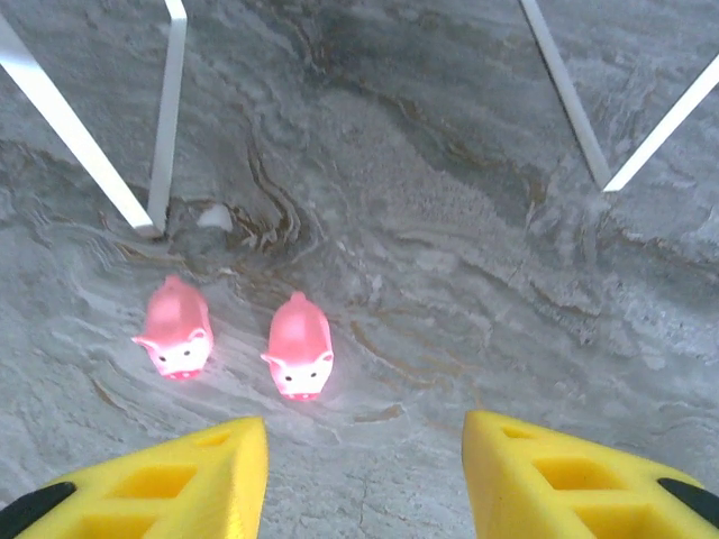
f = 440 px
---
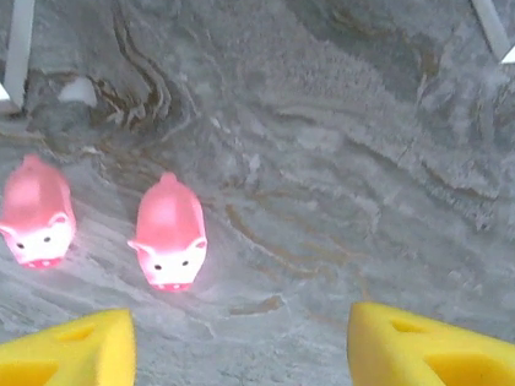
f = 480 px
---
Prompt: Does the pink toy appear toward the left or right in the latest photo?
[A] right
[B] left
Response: [B]

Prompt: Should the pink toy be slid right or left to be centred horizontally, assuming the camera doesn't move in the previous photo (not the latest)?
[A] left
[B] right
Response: [B]

